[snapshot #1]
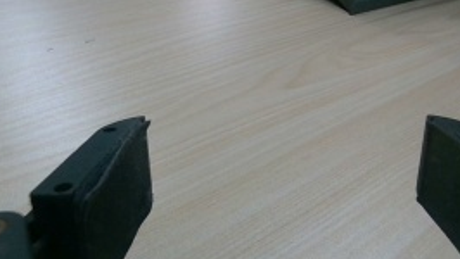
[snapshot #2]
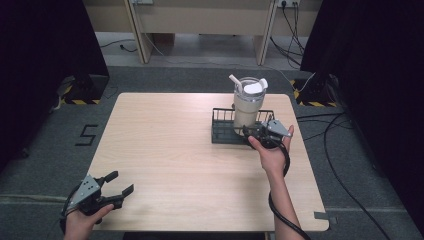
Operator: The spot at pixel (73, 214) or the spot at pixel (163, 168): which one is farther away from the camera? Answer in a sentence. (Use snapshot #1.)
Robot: Between the spot at pixel (73, 214) and the spot at pixel (163, 168), the more distant from the lens is the spot at pixel (163, 168).
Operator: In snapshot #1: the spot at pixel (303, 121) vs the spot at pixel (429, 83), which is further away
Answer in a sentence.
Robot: Given the spot at pixel (303, 121) and the spot at pixel (429, 83), the farther one from the lens is the spot at pixel (429, 83).
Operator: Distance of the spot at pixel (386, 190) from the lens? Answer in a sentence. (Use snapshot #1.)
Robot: The image puts the spot at pixel (386, 190) at a depth of 20.4 cm.
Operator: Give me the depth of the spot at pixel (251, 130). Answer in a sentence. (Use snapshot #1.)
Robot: The z-distance from the camera to the spot at pixel (251, 130) is 24.5 cm.
